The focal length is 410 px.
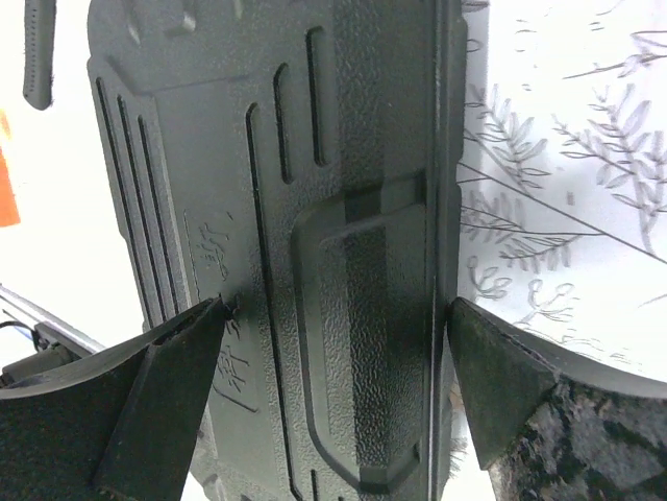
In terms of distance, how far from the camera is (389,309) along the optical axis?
112 millimetres

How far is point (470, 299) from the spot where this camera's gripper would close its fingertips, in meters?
0.055

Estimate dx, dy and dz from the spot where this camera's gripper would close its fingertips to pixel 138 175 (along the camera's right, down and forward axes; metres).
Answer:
(-0.082, -0.052, 0.019)

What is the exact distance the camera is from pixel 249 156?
12.4 centimetres

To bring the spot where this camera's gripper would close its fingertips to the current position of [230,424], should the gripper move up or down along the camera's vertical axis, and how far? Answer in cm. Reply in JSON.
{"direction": "down", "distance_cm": 5.1}

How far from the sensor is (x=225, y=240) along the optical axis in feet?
0.464

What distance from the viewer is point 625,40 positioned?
0.111 metres

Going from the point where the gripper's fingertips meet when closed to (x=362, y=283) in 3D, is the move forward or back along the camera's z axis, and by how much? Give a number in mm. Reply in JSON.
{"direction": "back", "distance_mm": 41}

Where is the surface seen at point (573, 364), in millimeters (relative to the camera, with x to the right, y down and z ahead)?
(48, 22, 83)

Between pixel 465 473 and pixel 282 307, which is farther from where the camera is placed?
pixel 465 473

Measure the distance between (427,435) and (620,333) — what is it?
0.236 feet

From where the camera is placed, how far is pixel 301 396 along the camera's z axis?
133 mm

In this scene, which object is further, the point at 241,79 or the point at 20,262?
the point at 20,262

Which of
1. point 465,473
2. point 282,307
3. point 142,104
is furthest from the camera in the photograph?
point 465,473

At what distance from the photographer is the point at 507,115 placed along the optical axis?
5.27 inches

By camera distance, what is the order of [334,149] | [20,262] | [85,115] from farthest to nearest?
[20,262], [85,115], [334,149]

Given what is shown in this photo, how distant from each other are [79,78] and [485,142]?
1.007 ft

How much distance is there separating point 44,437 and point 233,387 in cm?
10.4

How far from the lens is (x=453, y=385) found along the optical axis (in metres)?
0.173

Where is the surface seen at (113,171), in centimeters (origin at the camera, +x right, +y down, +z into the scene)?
(-9.7, -3.6, 17.6)

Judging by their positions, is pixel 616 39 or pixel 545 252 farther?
pixel 545 252

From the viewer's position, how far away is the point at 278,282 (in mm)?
127

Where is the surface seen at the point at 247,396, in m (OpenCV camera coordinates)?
(-0.034, 0.053, 0.154)

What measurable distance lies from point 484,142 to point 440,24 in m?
0.050

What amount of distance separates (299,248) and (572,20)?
10.3cm

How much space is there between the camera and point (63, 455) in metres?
0.063
